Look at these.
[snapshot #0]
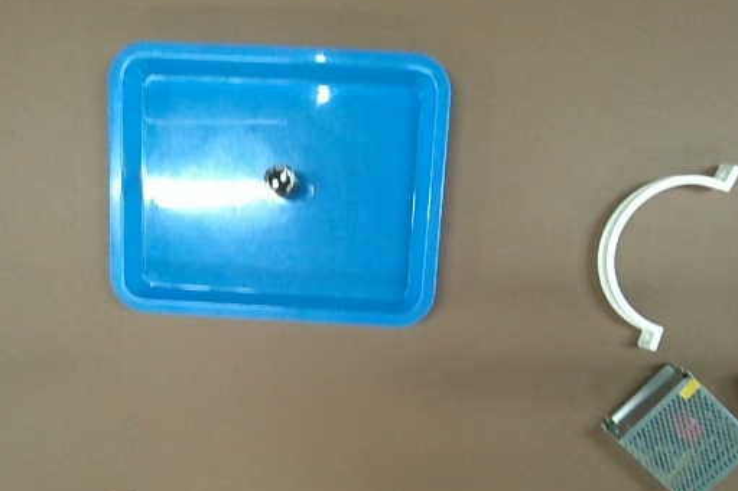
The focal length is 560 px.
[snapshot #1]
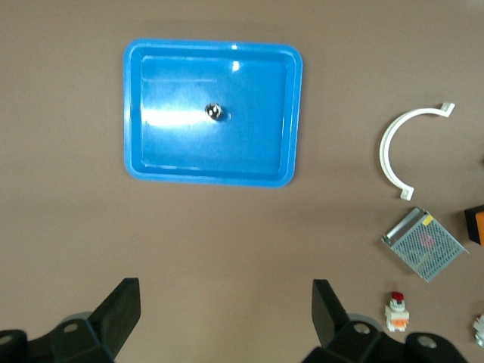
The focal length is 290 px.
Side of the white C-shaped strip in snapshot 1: right.
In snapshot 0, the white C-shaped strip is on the right.
